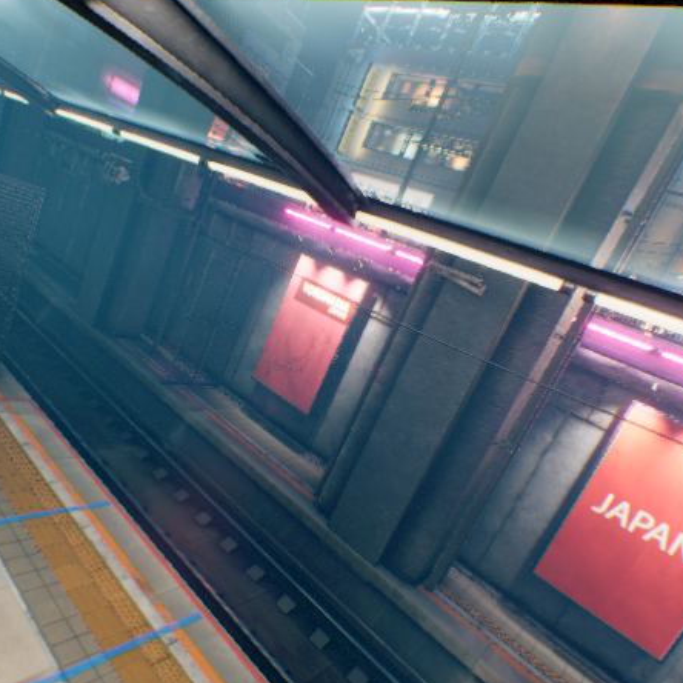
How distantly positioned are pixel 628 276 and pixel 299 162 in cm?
1060

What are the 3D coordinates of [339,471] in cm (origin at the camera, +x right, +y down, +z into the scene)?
(-12, 334, 1238)

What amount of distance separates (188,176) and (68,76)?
21.5 meters

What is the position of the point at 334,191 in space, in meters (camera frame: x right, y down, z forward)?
(-0.10, -1.40, 4.79)

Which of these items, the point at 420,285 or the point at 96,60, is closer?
the point at 420,285

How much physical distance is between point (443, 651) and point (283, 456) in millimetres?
6691

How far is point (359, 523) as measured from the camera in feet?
37.7

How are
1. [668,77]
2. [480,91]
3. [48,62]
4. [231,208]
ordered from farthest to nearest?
[480,91], [48,62], [231,208], [668,77]

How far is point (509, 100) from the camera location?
36.8ft

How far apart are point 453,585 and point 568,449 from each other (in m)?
4.22

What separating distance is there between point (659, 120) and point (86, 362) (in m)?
17.6

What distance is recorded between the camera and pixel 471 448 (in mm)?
10771

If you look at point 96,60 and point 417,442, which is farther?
point 96,60

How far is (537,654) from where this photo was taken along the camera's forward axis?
10.8 m

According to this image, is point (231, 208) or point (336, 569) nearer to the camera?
point (336, 569)

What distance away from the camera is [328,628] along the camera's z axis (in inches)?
395

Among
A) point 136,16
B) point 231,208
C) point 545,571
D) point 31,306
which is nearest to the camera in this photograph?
point 136,16

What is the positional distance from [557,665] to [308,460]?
7910 mm

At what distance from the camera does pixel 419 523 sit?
36.6 feet

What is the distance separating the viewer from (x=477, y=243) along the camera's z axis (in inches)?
178

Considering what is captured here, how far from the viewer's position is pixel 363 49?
32.9 meters

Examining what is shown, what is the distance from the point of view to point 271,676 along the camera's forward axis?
831 cm

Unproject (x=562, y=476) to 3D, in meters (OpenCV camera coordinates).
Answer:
(5.05, 3.19, 11.95)
